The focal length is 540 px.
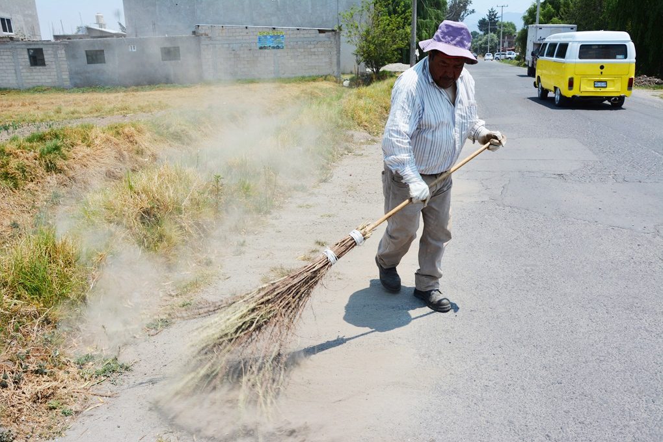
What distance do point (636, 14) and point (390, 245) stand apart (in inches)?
1040

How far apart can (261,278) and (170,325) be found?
864mm

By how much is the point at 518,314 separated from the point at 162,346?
2400mm

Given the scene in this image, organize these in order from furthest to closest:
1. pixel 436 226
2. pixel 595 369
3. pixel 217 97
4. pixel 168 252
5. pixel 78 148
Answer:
pixel 217 97 > pixel 78 148 > pixel 168 252 > pixel 436 226 > pixel 595 369

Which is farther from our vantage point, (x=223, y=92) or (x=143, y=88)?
(x=143, y=88)

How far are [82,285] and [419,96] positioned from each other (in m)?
2.59

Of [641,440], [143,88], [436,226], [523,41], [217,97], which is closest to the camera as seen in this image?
[641,440]

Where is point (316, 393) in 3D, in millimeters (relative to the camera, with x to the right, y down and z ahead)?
(-82, 946, 2971)

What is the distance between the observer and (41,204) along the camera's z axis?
569 cm

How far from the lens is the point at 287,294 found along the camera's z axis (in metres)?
3.24

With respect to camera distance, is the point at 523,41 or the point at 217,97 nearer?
the point at 217,97

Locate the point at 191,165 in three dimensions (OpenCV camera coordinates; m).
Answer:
(-1.79, -0.71, 6.93)

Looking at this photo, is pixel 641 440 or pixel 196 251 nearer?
pixel 641 440

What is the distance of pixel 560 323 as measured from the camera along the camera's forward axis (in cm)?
364

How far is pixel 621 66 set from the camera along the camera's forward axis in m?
14.0

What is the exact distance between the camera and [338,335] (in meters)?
3.56

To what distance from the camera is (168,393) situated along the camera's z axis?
2.98 meters

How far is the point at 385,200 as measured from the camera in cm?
385

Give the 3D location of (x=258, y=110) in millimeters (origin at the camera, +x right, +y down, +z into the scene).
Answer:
(-1809, -2731, 13443)

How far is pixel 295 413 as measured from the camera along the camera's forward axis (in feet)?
9.21

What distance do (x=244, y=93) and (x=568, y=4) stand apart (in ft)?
126

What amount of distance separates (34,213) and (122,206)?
1309 millimetres

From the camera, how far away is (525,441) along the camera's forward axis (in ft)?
8.47
